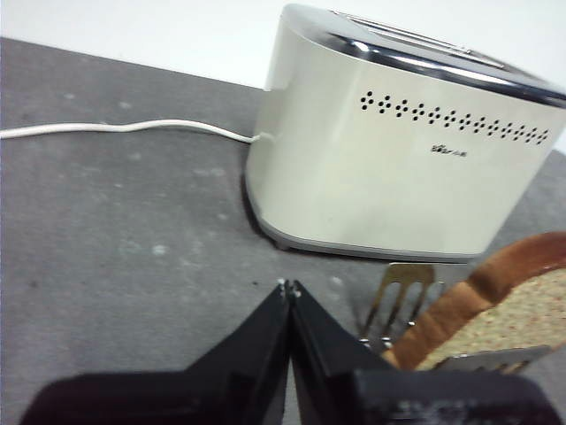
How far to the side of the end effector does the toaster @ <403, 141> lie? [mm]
82 mm right to line up with the toaster @ <403, 141>.

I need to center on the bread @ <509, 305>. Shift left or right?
Right, as far as I can tell.

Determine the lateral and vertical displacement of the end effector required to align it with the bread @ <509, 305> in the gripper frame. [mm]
In the gripper frame, pointing the fingers straight at the bread @ <509, 305> calls for a shift of 98 mm right and 31 mm down.

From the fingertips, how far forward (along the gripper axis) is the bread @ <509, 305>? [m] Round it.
That'd be 0.05 m.

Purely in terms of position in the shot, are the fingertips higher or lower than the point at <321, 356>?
In the shot, the fingertips appear higher than the point at <321, 356>.

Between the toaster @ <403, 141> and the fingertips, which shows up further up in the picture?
The toaster @ <403, 141> is further up in the picture.

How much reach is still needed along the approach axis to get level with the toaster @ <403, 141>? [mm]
About 189 mm.

